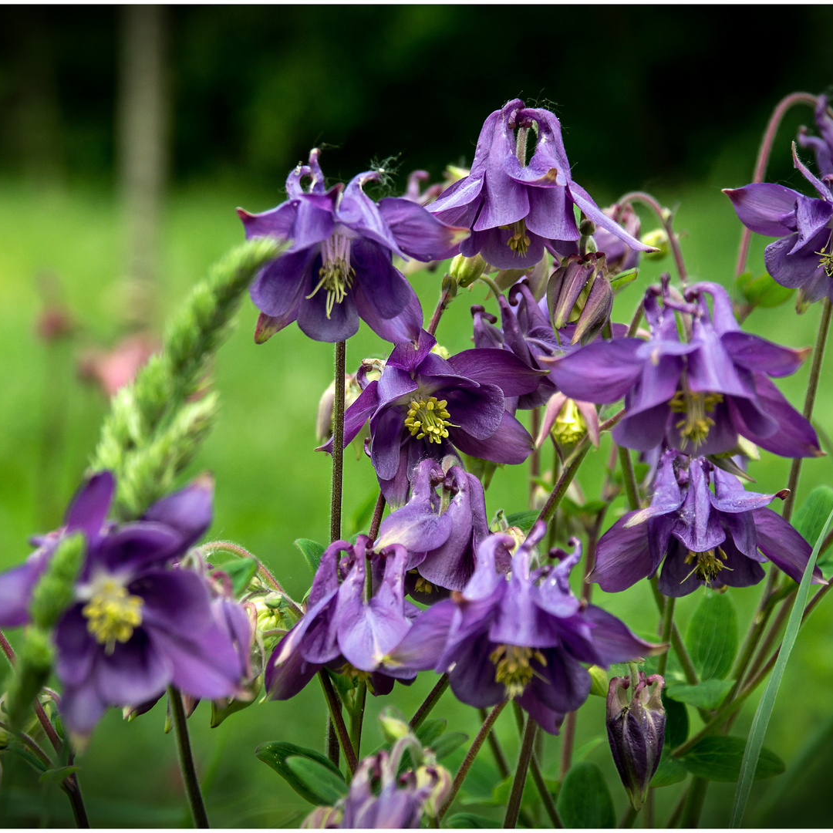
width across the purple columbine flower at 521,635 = 4 cm
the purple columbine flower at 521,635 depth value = 18 cm
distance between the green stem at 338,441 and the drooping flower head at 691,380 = 7 cm
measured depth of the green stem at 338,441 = 22 cm
